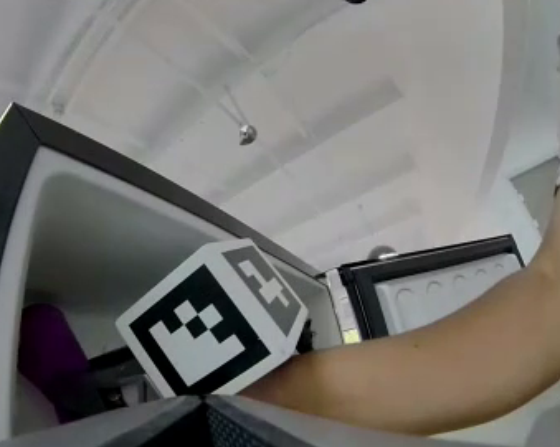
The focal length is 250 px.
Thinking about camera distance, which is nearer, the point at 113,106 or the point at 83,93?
the point at 83,93

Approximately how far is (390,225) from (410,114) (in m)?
2.24

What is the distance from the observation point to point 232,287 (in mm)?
105

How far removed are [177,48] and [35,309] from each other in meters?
2.65

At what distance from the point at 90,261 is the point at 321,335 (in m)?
0.32

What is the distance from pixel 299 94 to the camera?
283.8cm

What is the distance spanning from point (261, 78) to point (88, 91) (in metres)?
1.77

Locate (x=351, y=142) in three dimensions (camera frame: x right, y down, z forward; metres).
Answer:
(0.991, -1.108, 3.550)

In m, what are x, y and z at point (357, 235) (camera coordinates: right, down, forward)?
(1.510, 0.202, 5.020)

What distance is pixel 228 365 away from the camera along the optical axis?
9.5cm

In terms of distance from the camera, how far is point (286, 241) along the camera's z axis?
481.0cm

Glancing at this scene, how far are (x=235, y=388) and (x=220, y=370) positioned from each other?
1.0 centimetres

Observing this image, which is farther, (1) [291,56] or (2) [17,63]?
(1) [291,56]

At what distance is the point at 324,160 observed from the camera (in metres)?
3.70

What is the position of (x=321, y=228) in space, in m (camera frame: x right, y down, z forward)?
(0.761, 0.085, 4.772)

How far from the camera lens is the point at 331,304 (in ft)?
1.24

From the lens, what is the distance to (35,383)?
0.11 meters

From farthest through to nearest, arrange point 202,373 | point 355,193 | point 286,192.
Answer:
point 355,193 > point 286,192 > point 202,373

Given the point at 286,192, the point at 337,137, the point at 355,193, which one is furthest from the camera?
the point at 355,193

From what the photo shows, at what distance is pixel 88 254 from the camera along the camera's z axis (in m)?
0.14

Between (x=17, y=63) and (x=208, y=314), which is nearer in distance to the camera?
(x=208, y=314)

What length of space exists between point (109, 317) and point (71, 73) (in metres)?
2.71

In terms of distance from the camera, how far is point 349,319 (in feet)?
1.17
